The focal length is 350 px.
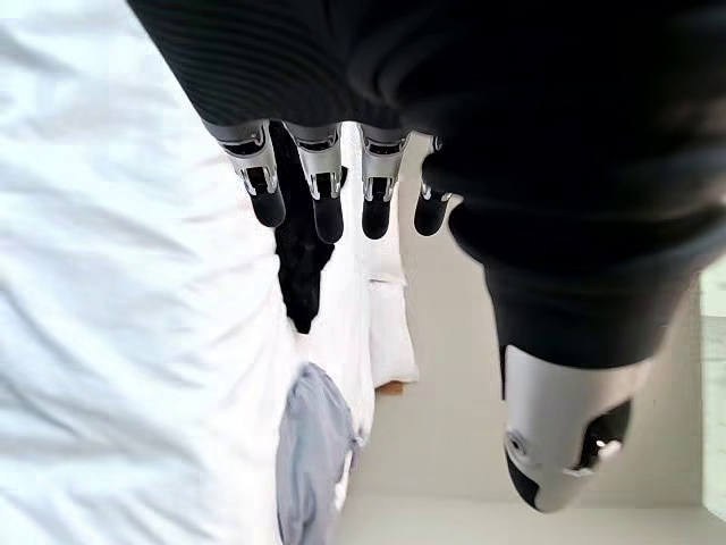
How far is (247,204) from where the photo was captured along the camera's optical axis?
39.9cm

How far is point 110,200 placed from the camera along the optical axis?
359 millimetres

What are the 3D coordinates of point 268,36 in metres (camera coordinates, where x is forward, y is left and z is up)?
(0.066, 0.019, 0.048)

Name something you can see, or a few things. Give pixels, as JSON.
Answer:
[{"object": "black garment", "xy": [298, 267]}]

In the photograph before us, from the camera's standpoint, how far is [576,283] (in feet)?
0.198

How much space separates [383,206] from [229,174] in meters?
0.272

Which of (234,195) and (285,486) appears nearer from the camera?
(234,195)

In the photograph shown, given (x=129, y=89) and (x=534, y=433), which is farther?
(x=129, y=89)

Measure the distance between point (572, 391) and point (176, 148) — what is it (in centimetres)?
41.6

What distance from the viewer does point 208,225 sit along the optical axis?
0.375 metres

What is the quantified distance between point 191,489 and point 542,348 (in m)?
0.438

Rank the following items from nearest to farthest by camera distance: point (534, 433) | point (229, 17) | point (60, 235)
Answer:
point (229, 17) → point (534, 433) → point (60, 235)

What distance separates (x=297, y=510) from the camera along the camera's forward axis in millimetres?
512

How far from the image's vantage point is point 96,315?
35.9 cm

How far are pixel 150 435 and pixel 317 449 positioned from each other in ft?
0.720

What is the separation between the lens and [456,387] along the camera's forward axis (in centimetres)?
190.5

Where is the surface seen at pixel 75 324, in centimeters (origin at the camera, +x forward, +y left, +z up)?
(35.7, 29.1, -3.1)

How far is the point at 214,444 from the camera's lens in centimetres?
38.8
